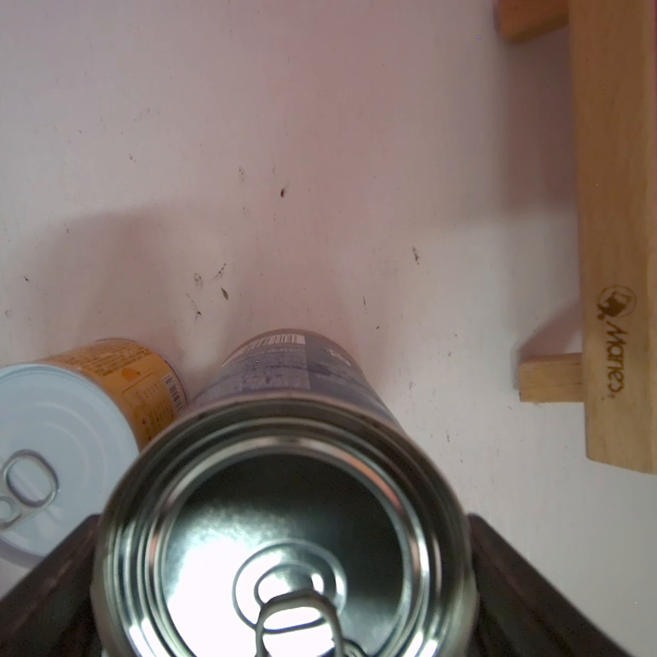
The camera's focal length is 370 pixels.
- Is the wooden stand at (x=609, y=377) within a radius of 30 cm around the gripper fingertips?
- yes
